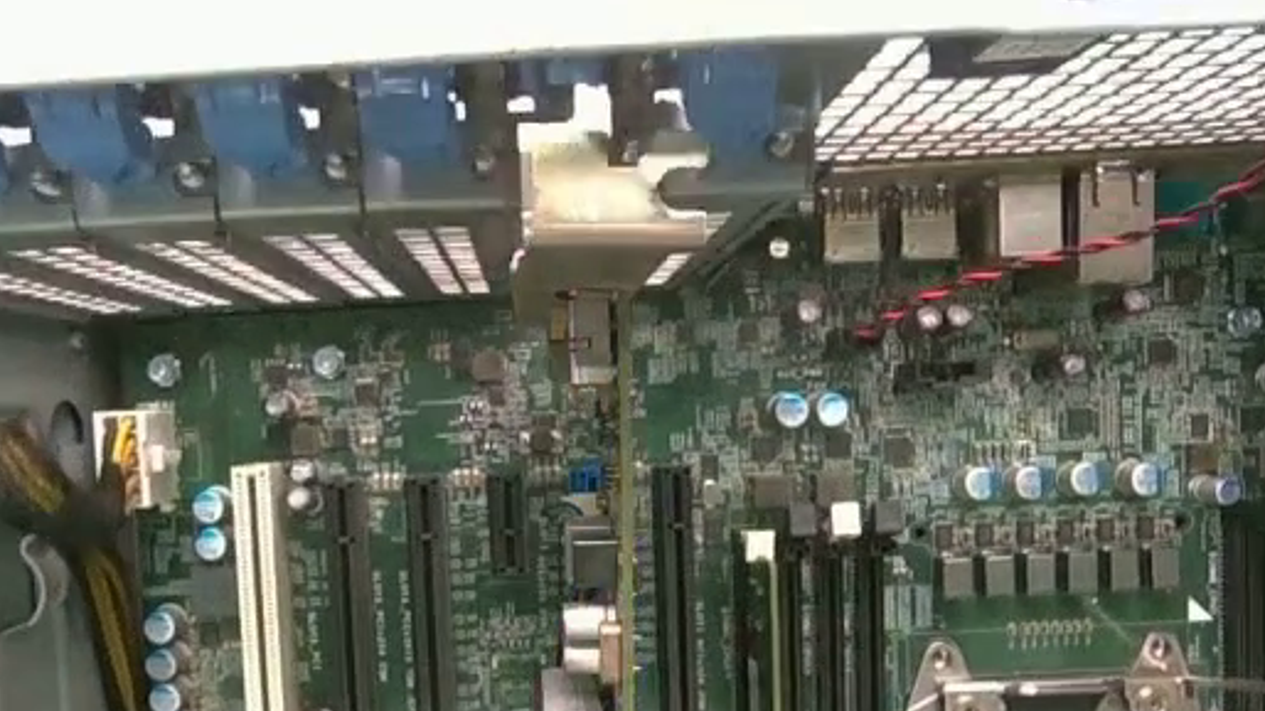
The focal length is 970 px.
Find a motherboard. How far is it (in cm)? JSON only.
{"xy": [941, 603], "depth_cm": 24.6}
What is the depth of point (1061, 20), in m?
0.093
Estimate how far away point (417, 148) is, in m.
0.125
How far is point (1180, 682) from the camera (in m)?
0.242
